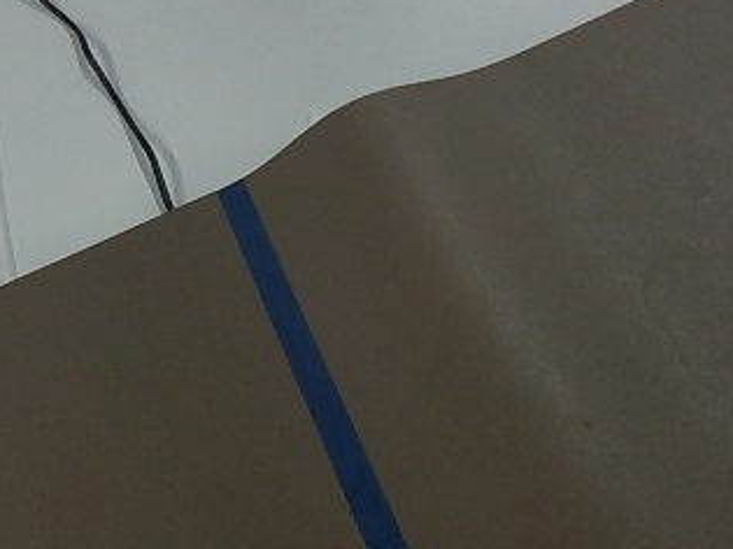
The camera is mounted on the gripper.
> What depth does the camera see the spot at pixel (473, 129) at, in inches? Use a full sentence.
Relative to the camera, the spot at pixel (473, 129) sits at a depth of 14.0 inches.
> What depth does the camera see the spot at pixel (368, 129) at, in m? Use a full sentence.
The spot at pixel (368, 129) lies at roughly 0.360 meters from the camera.
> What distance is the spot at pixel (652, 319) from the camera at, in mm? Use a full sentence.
The spot at pixel (652, 319) appears at a camera distance of 306 millimeters.
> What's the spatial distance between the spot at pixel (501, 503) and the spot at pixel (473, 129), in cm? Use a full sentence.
The distance from the spot at pixel (501, 503) to the spot at pixel (473, 129) is 12.9 centimeters.
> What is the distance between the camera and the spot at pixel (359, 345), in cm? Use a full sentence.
The estimated depth of the spot at pixel (359, 345) from the camera is 32.0 centimeters.
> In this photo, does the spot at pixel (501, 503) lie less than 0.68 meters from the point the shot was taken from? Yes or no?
Yes.
